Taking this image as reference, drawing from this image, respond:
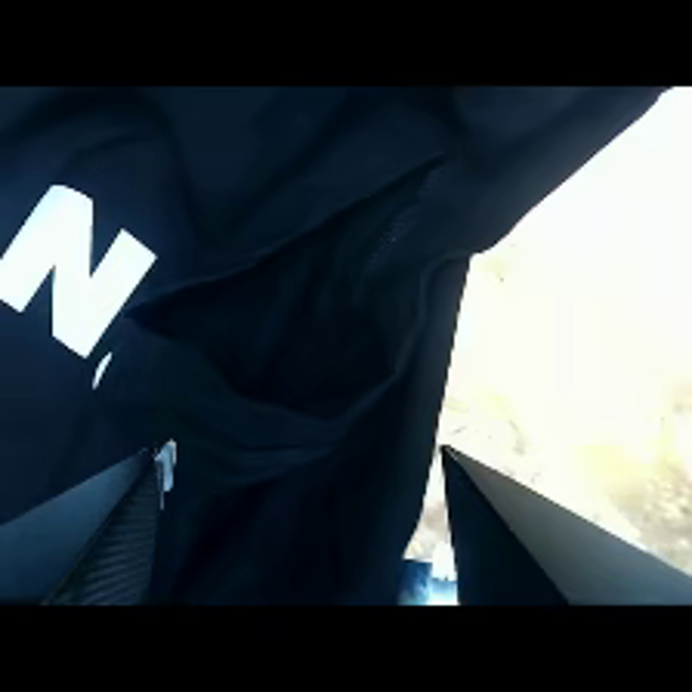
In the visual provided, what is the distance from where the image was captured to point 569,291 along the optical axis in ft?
0.830

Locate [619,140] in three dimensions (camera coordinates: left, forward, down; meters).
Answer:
(-0.106, 0.236, -0.081)

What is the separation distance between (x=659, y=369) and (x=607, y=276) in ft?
0.129

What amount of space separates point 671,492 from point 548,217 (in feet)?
0.373

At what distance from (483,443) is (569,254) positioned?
77 mm

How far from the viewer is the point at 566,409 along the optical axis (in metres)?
0.266

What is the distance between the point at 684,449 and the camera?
0.262m

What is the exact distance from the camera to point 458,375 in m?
0.270

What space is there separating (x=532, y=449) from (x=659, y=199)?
9.8 cm

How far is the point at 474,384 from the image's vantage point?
10.63 inches

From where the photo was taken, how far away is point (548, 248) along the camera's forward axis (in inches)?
9.85

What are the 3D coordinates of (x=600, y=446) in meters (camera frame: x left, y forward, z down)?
(-0.113, 0.267, 0.024)

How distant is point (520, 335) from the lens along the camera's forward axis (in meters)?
0.261

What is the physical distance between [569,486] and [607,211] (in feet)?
0.338

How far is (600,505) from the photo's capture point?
0.893ft

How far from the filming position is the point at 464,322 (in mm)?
265

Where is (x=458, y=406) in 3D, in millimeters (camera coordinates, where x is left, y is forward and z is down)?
(-61, 273, 9)

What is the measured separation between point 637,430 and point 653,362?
26 mm
